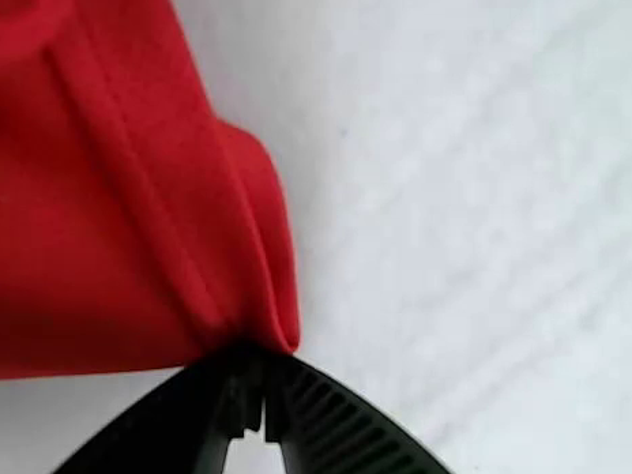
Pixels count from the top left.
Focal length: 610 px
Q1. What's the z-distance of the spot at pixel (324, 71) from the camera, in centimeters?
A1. 14.4 cm

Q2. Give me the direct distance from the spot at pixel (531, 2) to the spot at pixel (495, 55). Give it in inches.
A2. 0.5 in

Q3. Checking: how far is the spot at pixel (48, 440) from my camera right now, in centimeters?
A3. 15.3 cm

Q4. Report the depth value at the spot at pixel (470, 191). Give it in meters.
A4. 0.166 m

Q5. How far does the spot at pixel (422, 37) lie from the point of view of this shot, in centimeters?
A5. 14.6 cm

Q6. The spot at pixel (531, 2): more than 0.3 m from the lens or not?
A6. no

